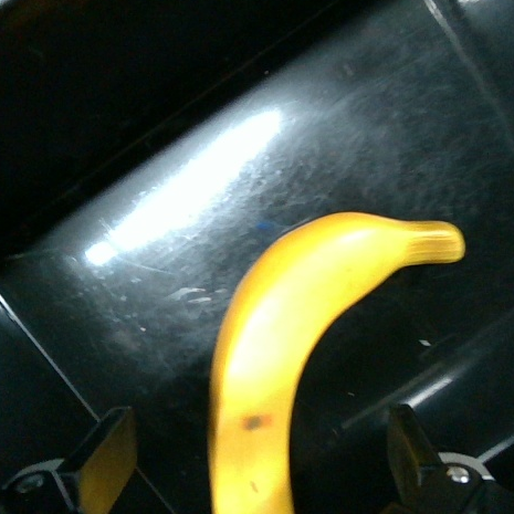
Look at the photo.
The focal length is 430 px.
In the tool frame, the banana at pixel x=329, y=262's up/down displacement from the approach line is 5.9 cm up.
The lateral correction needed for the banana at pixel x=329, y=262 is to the right.
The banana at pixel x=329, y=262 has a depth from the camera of 16.2 cm.
